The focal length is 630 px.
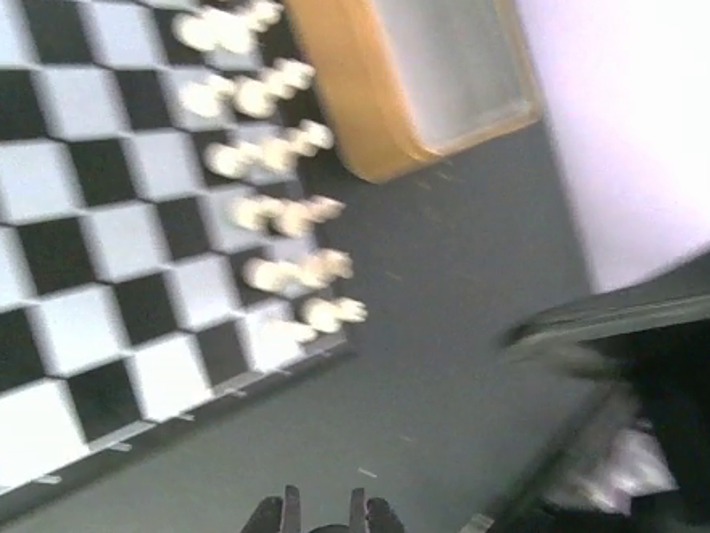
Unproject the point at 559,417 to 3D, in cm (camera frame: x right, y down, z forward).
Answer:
(18.5, 13.8, 57.4)

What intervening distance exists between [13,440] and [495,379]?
1.211 ft

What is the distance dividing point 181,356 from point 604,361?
7.13 inches

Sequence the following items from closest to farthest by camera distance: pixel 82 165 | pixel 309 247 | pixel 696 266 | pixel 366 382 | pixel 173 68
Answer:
pixel 696 266 → pixel 82 165 → pixel 173 68 → pixel 309 247 → pixel 366 382

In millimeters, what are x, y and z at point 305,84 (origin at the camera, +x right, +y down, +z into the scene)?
(-32, -114, 407)

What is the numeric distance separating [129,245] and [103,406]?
0.235ft

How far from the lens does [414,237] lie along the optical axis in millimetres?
462

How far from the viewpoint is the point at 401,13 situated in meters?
0.504

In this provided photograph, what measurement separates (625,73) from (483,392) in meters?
0.393

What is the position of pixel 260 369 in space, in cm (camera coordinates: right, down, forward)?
(-4.8, 5.3, 31.8)

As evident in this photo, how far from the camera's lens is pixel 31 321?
0.787 feet

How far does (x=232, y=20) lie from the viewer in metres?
0.338

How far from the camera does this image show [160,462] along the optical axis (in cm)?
28.2

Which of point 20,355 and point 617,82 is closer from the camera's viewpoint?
point 20,355

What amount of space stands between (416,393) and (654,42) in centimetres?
46.0

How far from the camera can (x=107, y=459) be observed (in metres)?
0.250

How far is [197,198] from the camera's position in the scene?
12.17 inches

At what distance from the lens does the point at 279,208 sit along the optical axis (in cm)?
34.0

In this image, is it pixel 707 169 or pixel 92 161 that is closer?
pixel 92 161

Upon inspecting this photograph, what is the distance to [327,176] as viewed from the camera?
40.6 cm

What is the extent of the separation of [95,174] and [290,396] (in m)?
0.155

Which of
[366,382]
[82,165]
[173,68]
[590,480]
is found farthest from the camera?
[590,480]
